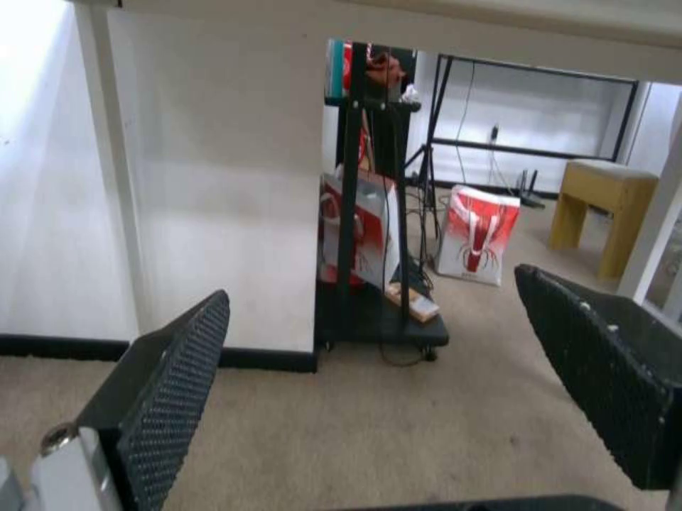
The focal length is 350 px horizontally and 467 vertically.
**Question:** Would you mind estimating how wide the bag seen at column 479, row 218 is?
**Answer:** About 275 mm

